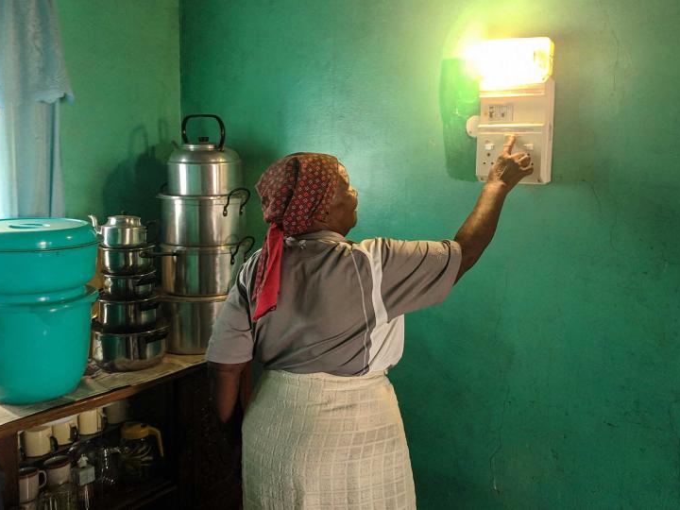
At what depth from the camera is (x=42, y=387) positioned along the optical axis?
5.56 ft

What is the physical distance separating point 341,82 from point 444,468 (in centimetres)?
122

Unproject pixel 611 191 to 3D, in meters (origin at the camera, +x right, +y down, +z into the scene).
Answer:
(0.66, -0.16, 1.62)

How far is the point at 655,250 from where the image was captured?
1.57 metres

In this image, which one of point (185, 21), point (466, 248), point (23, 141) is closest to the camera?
point (466, 248)

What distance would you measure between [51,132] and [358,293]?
3.94 feet

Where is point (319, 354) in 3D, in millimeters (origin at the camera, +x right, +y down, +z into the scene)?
(-46, 226, 1482)

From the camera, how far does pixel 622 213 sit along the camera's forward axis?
5.27 feet

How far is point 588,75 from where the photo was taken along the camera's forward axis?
5.30 ft

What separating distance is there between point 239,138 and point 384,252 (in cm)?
106

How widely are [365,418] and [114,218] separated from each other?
3.27ft

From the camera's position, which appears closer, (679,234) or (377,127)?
(679,234)

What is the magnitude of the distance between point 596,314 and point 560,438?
1.16 feet

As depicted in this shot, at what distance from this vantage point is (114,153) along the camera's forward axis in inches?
90.3

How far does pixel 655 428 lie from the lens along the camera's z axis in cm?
161

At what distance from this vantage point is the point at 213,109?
2.37 m

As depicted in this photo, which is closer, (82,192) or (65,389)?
(65,389)

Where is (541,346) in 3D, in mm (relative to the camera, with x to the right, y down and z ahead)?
(538, 243, 1758)

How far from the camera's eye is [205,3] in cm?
234

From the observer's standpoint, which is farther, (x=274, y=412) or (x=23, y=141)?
(x=23, y=141)

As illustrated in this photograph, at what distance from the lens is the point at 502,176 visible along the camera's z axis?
1.60 meters

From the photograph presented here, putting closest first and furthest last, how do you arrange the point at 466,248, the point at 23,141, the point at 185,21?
the point at 466,248 < the point at 23,141 < the point at 185,21

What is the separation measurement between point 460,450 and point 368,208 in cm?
77
